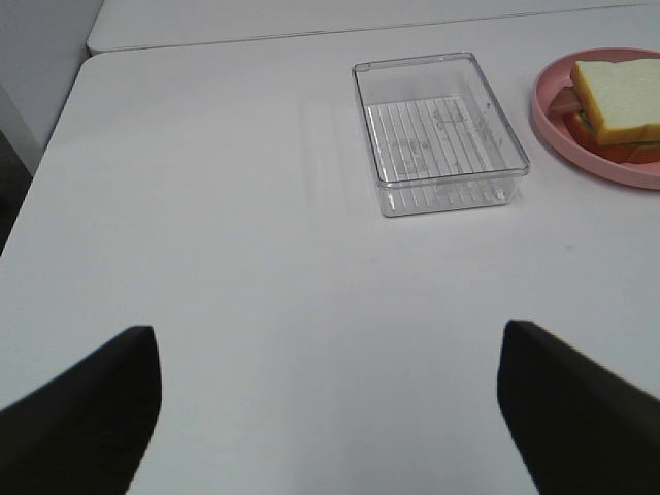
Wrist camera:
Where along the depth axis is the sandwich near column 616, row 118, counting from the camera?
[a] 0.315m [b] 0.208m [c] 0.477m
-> [c] 0.477m
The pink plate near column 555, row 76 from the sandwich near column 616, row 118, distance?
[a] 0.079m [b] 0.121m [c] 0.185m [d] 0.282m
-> [b] 0.121m
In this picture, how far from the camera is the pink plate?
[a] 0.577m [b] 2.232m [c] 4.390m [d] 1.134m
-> [a] 0.577m
